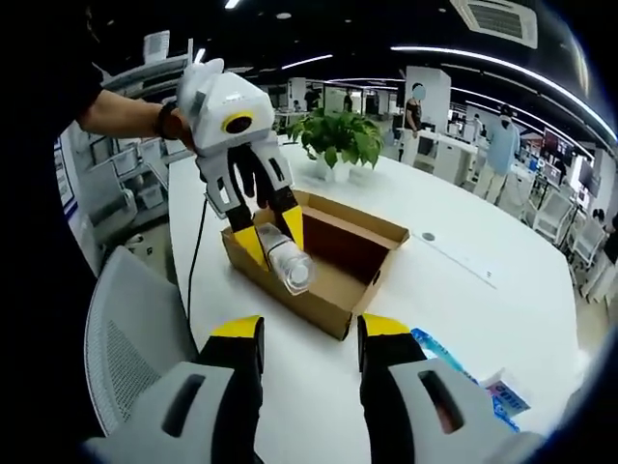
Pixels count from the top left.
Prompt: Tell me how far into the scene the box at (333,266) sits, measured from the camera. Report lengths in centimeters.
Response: about 42.1 centimeters

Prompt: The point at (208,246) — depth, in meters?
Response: about 0.483 meters

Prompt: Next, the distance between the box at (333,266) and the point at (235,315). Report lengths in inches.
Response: about 8.7 inches

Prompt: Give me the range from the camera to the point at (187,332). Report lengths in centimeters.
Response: about 29.2 centimeters

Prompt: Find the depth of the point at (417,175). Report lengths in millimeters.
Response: about 912 millimeters

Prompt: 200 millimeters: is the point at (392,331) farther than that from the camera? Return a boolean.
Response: false

